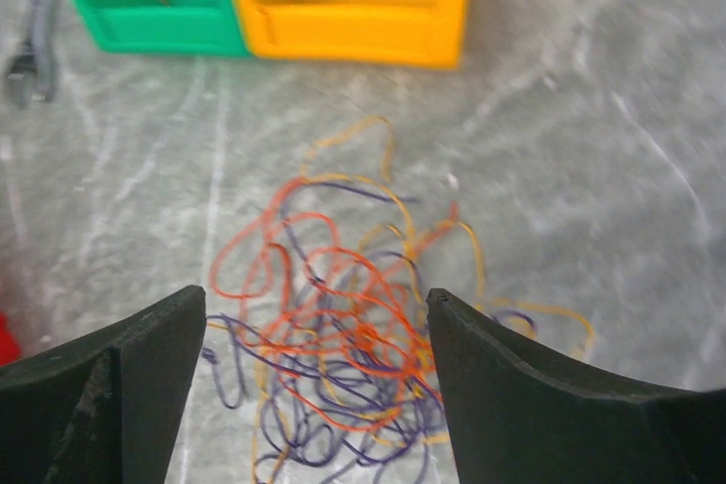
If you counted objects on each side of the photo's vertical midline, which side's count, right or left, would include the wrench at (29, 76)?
left
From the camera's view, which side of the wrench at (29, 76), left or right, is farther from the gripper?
left
